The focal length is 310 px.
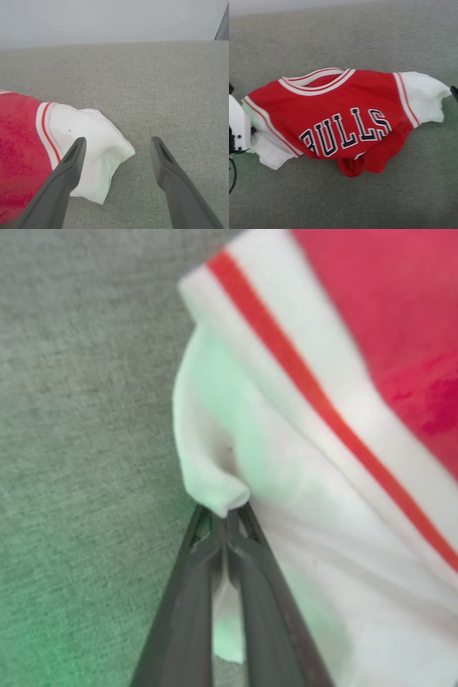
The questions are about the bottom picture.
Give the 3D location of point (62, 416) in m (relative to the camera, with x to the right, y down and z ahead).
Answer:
(-0.044, -0.011, 0.081)

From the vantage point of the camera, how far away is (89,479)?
0.085m

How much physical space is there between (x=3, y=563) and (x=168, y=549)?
47mm

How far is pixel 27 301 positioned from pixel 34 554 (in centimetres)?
6.8

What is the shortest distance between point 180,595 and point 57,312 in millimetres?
73

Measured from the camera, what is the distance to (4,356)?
77 millimetres

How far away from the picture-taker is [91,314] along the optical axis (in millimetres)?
77

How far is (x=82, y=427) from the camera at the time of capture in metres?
0.082

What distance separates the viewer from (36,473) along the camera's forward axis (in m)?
0.083

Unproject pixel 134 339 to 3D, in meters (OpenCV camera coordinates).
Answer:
(-0.024, -0.030, 0.079)

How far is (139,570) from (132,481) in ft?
0.089

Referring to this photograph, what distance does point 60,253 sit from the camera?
0.074m

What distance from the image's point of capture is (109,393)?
8.1 cm

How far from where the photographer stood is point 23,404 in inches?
3.12

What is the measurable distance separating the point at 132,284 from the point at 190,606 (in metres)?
0.076

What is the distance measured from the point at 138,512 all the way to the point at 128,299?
2.23 inches

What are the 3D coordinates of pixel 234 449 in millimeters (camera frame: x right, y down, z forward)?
(2, -2, 94)

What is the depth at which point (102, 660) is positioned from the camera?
0.098 meters
